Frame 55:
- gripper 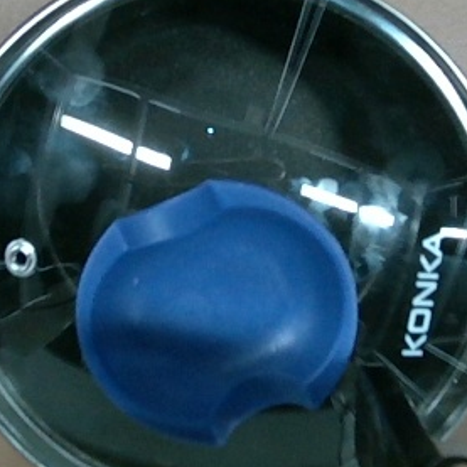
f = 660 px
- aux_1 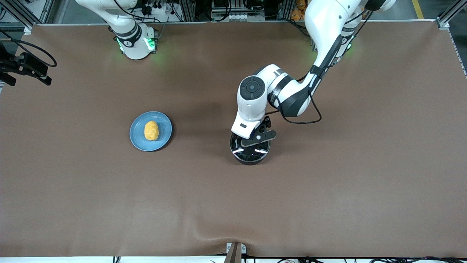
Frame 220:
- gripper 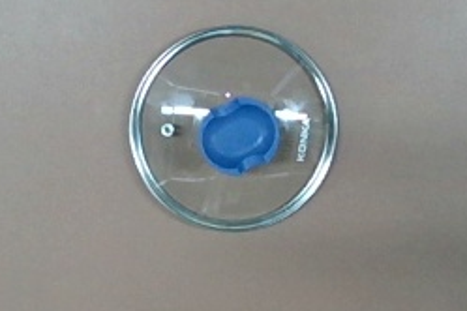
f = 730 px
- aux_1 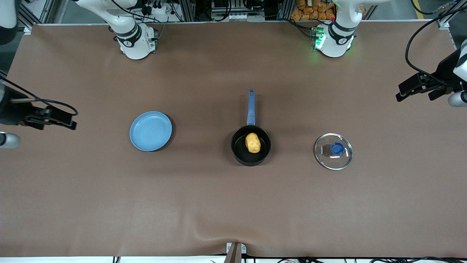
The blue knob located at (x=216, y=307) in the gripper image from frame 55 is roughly 0.058 m across.
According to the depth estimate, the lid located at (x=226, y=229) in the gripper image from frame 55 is 0.134 m from the camera.
